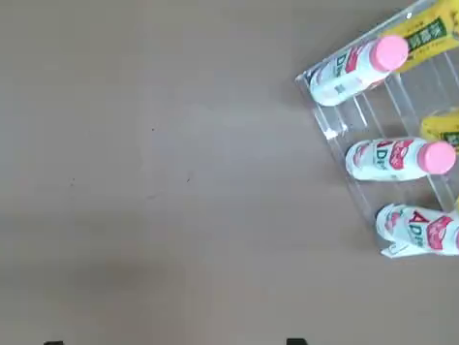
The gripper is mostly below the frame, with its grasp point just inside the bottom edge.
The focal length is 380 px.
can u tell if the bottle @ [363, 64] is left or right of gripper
right
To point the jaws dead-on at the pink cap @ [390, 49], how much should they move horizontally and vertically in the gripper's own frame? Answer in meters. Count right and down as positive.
[0.229, -0.208]
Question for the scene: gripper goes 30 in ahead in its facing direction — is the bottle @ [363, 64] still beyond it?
no
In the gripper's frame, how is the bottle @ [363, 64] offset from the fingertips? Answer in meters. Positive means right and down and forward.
[0.209, -0.199, 0.330]
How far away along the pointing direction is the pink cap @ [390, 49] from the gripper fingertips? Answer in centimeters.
30.3
